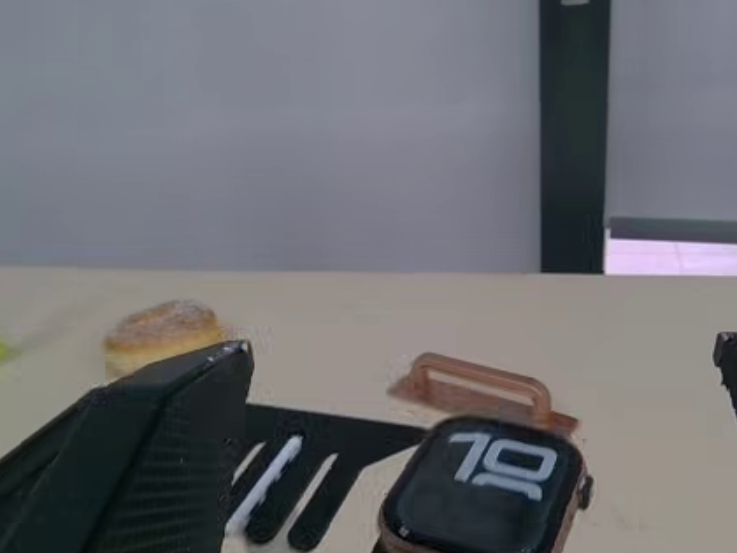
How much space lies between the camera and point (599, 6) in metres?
0.674

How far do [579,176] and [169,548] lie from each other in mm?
729

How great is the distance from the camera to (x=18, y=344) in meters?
0.618

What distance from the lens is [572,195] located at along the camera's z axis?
2.476 feet

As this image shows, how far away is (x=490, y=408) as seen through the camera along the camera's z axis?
44.7cm

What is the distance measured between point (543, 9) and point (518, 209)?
223 millimetres

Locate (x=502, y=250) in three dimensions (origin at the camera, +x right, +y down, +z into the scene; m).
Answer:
(0.162, -0.033, 0.831)

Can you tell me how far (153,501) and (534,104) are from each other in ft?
2.462

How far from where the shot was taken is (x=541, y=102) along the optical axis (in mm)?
730

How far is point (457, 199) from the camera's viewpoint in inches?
32.47

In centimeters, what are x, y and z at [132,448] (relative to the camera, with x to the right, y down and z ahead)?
(-2.3, 1.7, 6.9)

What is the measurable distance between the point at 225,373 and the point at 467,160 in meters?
0.739

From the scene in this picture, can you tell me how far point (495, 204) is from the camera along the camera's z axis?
0.814 metres

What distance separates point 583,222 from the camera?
2.496ft

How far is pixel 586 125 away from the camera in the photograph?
72.1 cm

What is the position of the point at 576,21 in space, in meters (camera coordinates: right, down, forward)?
(0.208, -0.256, 0.686)

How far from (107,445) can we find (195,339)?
503 millimetres
